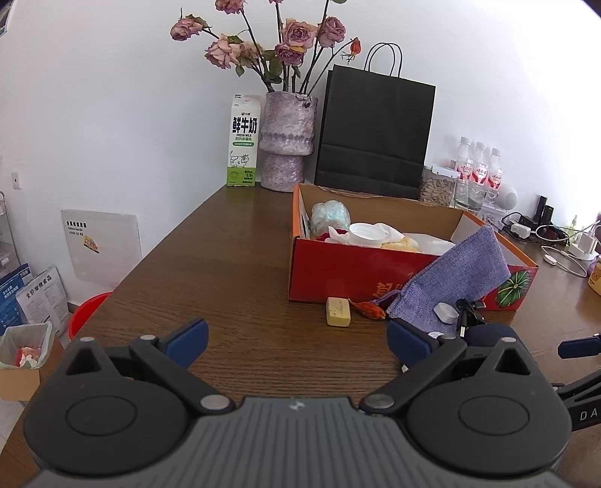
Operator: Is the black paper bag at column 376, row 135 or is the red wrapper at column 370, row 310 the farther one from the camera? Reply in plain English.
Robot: The black paper bag, I'd say.
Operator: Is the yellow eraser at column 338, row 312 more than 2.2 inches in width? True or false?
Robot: false
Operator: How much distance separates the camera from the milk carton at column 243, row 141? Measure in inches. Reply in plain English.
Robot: 24.8 inches or so.
